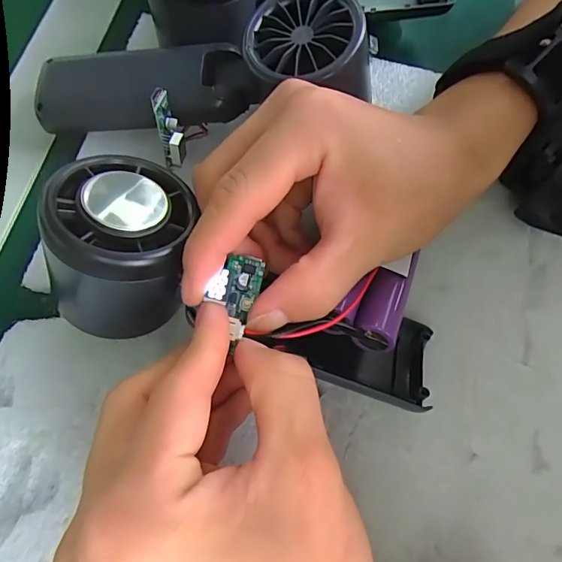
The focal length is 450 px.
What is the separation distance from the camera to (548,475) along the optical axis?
0.620 ft

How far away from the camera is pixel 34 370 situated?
197 mm

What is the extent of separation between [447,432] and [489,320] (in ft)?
0.186

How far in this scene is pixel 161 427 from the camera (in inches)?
4.56

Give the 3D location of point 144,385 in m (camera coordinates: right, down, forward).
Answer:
(-0.044, 0.033, 0.143)

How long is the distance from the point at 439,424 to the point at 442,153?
0.115m

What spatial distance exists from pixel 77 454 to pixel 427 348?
0.519 ft

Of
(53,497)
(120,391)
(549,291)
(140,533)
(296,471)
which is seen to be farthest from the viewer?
(549,291)

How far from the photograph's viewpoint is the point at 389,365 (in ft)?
0.619

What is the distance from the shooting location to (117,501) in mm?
101

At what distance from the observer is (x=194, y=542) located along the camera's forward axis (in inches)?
3.95

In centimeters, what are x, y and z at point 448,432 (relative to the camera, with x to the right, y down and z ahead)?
(7.3, 6.6, 19.6)

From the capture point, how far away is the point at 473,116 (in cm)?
18.6

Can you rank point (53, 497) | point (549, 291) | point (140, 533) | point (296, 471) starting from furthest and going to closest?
point (549, 291)
point (53, 497)
point (296, 471)
point (140, 533)

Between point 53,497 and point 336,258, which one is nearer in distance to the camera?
point 336,258

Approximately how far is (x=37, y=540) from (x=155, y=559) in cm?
10.9

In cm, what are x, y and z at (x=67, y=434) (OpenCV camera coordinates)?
(-9.0, 6.5, 18.7)

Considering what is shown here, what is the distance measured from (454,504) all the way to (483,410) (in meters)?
0.042

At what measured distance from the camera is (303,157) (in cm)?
14.7

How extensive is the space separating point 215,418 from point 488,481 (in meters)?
0.120

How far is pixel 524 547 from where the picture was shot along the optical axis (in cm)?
17.9

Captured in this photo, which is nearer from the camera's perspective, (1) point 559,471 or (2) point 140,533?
(2) point 140,533

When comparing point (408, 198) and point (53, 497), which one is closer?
point (408, 198)
